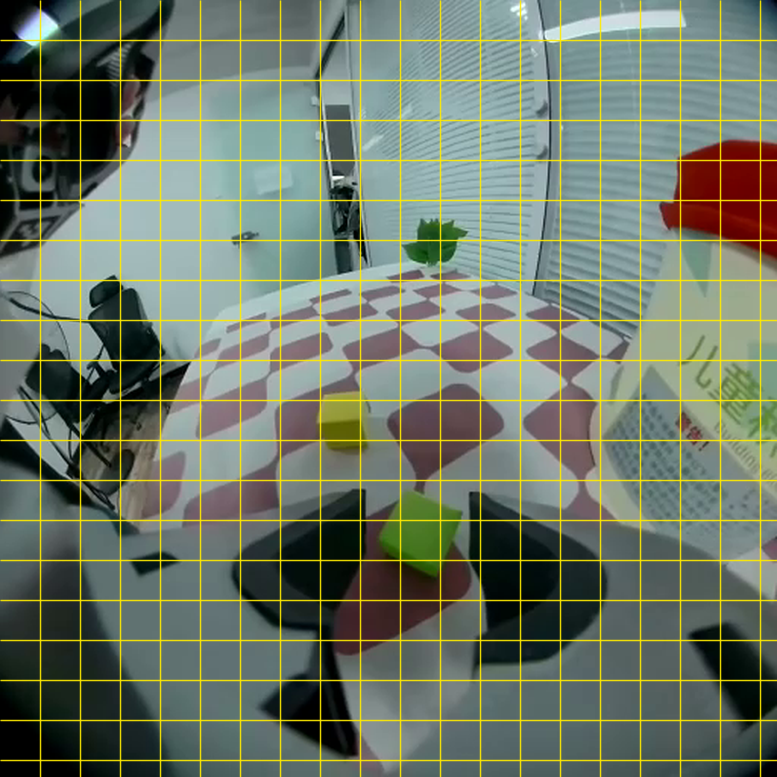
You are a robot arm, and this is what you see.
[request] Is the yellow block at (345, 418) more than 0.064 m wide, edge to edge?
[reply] No
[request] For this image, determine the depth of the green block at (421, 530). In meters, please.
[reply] Roughly 0.097 m
